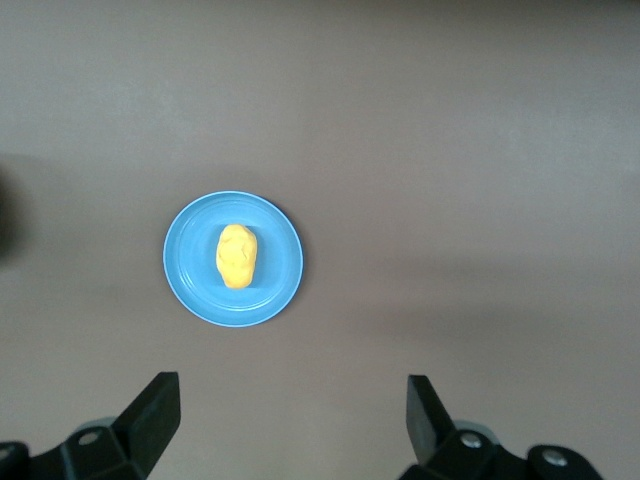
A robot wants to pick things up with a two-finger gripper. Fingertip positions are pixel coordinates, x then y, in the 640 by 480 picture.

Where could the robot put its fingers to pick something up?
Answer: [[214, 253], [265, 255]]

